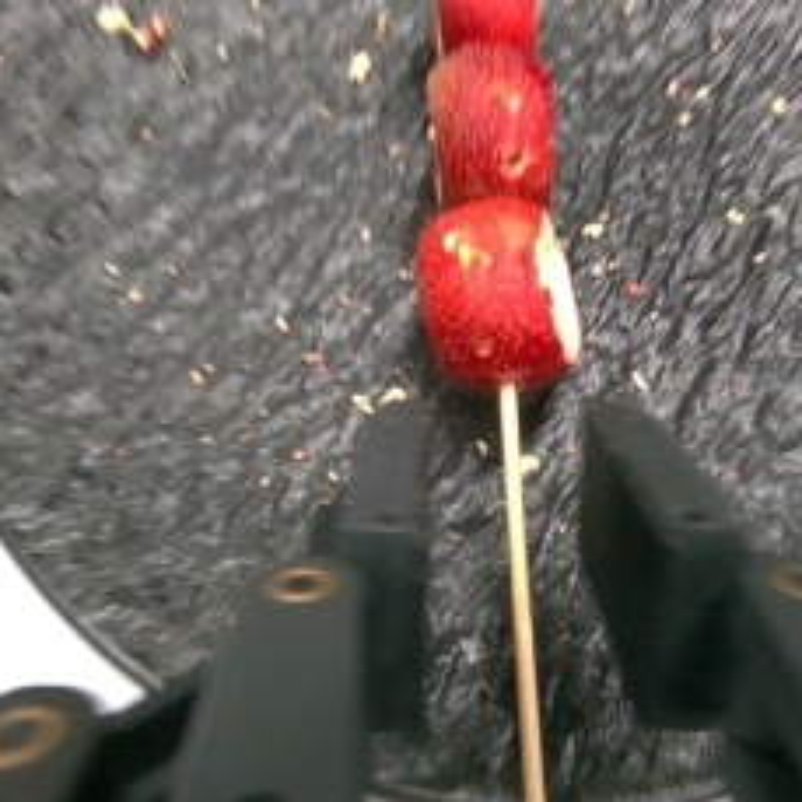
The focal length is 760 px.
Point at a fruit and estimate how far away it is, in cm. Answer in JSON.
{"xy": [492, 260], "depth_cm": 9.4}
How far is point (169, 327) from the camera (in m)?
0.130
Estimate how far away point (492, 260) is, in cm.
9.4
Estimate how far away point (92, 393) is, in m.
0.122
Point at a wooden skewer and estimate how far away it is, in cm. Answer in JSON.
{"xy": [527, 691], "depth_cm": 10.8}
